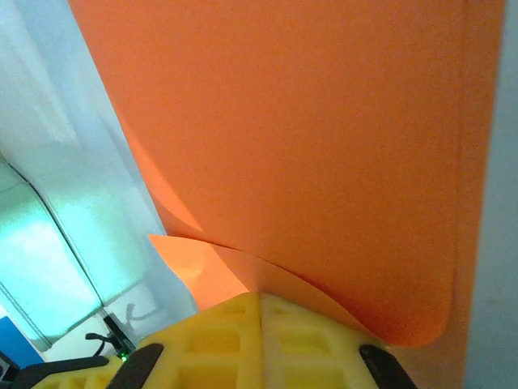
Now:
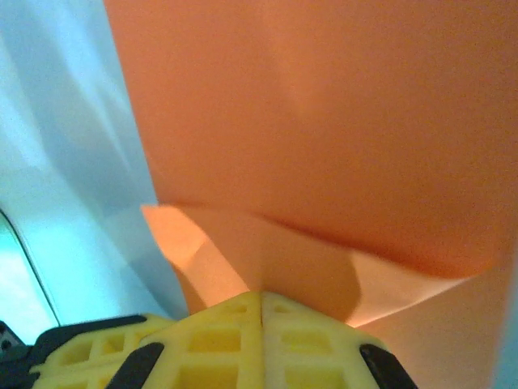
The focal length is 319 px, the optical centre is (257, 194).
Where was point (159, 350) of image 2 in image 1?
on the gripper
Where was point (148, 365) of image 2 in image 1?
on the gripper
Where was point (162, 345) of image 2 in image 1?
on the gripper
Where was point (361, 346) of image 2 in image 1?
on the gripper
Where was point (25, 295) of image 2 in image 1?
[60, 260]
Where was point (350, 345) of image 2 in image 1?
on the gripper
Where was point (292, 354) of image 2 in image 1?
on the gripper
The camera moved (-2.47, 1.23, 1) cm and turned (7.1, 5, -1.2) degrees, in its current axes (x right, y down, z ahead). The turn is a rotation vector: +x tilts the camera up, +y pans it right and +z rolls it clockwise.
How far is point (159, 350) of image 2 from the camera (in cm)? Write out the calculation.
Same point in image 1: it moves with the camera, so can't triangulate
Depth by eye ~ 6.2 cm
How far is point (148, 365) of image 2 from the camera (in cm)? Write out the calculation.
Same point in image 1: it moves with the camera, so can't triangulate
Depth by eye ~ 5.7 cm
